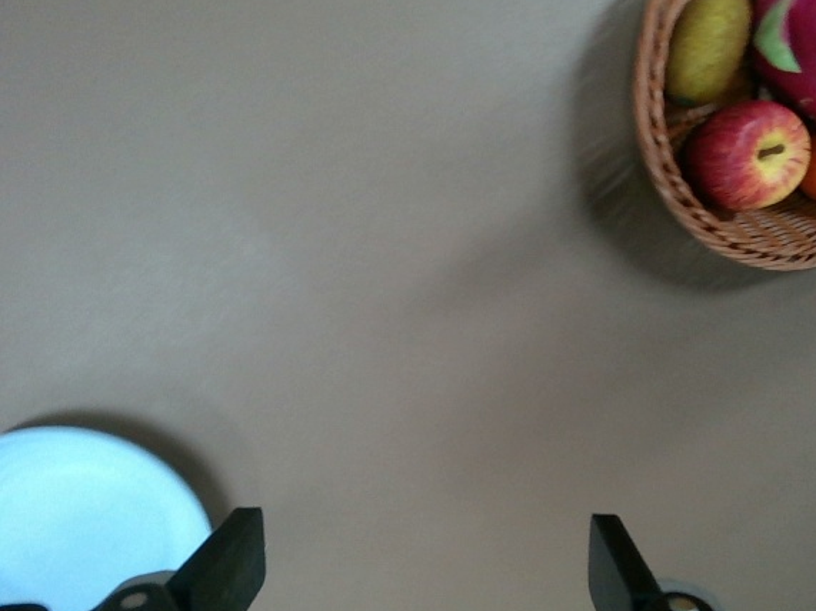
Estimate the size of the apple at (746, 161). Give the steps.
Real span ≈ 6.6 cm
Opposite edges: (746, 102), (746, 209)
Span in pixels = 209 - 102 = 107 px
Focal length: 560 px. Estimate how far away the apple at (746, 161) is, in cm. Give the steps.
Distance = focal length * real span / span in pixels = 560 * 6.6 / 107 = 34.5 cm
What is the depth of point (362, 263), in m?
0.397
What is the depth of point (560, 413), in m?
0.446
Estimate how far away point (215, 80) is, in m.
0.358
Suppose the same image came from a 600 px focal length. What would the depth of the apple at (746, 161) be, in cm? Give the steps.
Distance = focal length * real span / span in pixels = 600 * 6.6 / 107 = 37.0 cm
